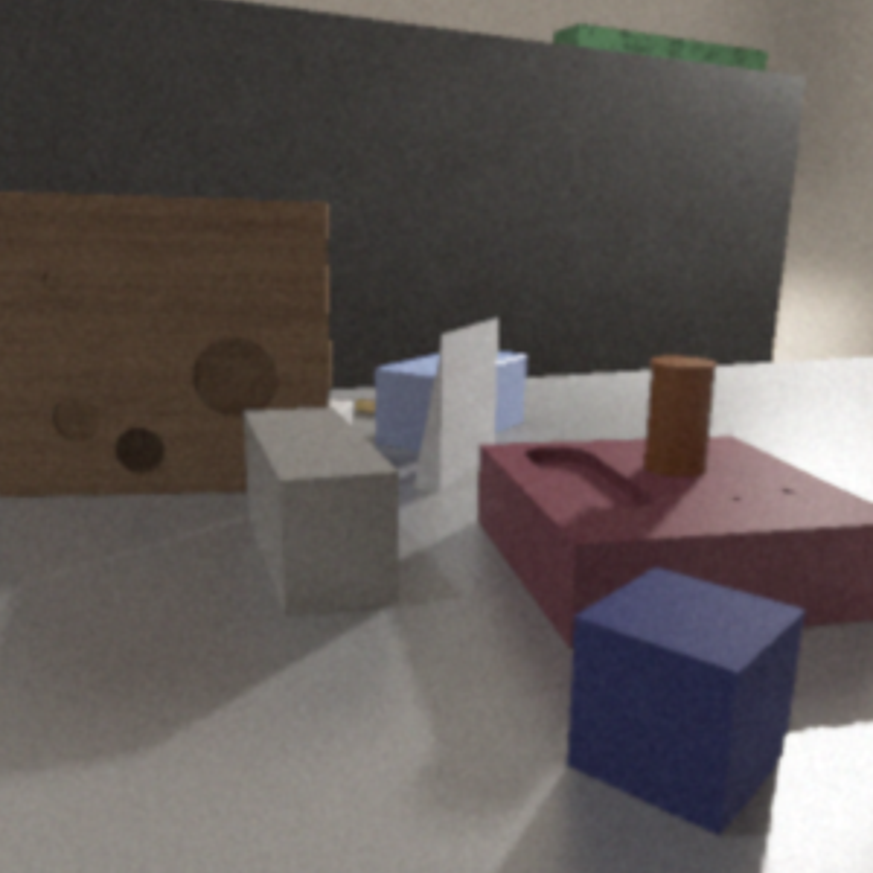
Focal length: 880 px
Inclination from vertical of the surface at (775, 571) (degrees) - 0°
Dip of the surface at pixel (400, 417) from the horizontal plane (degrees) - 90°
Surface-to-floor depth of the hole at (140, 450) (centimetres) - 2.1 cm
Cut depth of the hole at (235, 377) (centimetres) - 1.2 cm
